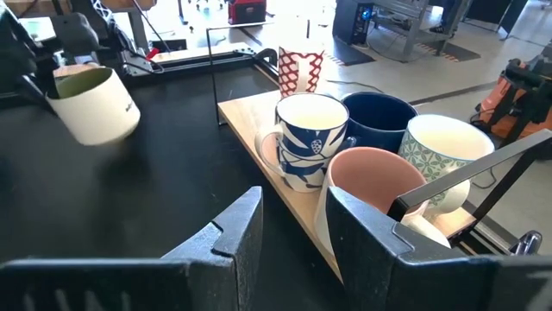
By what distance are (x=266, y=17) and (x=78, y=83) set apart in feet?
11.676

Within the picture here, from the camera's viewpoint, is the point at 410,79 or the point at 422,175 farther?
the point at 410,79

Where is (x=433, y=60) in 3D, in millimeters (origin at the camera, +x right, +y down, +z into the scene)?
(1787, -1064, 3091)

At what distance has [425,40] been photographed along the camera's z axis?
3091mm

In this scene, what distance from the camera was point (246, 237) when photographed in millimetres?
70

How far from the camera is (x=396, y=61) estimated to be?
300.5 cm

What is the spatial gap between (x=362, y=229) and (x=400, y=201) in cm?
11.4

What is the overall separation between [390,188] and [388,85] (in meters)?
2.560

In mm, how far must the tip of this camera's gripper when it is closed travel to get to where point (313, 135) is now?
187

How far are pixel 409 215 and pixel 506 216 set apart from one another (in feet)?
5.519

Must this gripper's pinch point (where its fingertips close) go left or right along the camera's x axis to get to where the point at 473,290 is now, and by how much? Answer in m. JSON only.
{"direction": "right", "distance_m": 0.020}

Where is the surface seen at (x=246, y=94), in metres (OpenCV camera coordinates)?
(-0.063, -0.145, 0.666)

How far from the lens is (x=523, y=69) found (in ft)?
5.554

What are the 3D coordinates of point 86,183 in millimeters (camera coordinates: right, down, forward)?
(-284, 42, 424)

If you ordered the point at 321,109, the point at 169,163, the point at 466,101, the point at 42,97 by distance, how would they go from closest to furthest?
1. the point at 321,109
2. the point at 42,97
3. the point at 169,163
4. the point at 466,101

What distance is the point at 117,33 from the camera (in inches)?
23.39

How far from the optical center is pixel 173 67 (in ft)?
2.380

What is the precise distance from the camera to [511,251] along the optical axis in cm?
32.0

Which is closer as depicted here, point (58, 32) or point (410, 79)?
point (58, 32)

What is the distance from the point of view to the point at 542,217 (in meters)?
1.447

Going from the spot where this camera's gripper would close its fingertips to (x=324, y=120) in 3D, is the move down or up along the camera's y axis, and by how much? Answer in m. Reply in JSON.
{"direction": "up", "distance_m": 0.057}

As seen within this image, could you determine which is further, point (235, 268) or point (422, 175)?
point (422, 175)

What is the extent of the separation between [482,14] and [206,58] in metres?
4.506

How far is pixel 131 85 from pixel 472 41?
14.490ft

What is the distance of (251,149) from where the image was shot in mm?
440

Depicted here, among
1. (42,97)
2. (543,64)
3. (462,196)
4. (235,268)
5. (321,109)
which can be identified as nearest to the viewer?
(235,268)

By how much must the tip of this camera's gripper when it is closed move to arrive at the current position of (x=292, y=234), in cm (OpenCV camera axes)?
(1.6, 8.4, 25.9)
